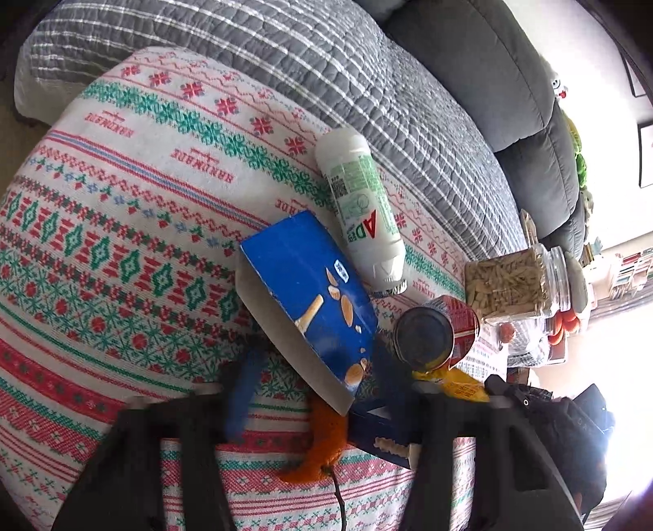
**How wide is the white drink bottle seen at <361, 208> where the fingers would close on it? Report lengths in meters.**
0.035 m.

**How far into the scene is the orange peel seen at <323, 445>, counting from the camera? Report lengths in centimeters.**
12.1 cm.

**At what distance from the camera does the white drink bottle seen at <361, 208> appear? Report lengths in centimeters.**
15.3 cm.

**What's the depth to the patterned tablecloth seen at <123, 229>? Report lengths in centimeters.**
9.4 cm.

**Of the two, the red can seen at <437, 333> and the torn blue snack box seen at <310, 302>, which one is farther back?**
The red can.

